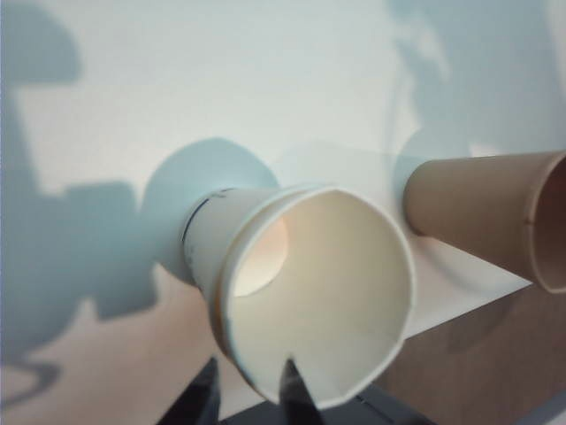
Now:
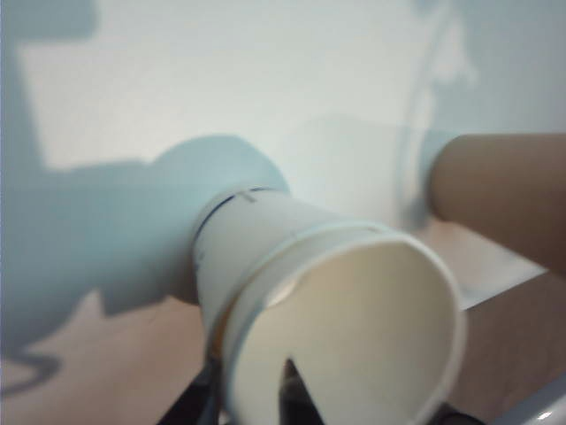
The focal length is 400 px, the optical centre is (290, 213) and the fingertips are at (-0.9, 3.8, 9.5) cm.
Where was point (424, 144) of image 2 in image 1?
[396, 169]
